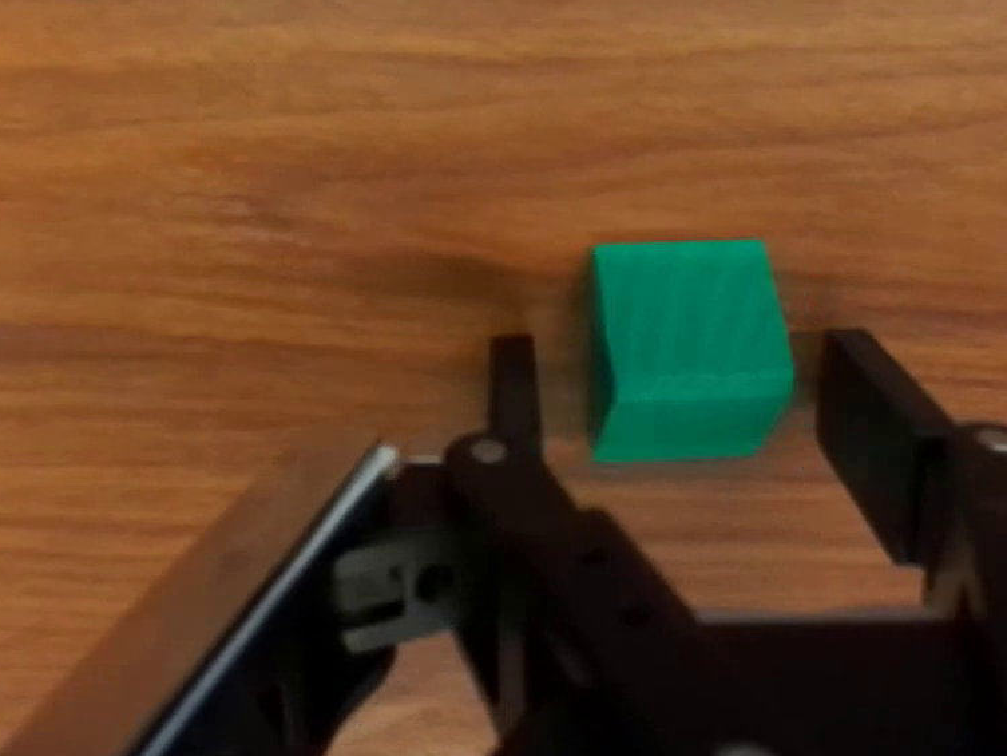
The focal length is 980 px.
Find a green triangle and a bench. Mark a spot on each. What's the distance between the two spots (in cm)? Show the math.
Green triangle: at (693, 339), depth ≈ 15.9 cm
Bench: at (205, 139), depth ≈ 16.9 cm
Difference in the image plane ≈ 8.9 cm
Depth difference = 16.9 - 15.9 = 1.0 cm
Total distance = √(difference in the image plane² + depth difference²) = √(8.9² + 1.0²) = 9.0 cm
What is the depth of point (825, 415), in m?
0.170
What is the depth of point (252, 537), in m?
0.105
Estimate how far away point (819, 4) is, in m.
0.166
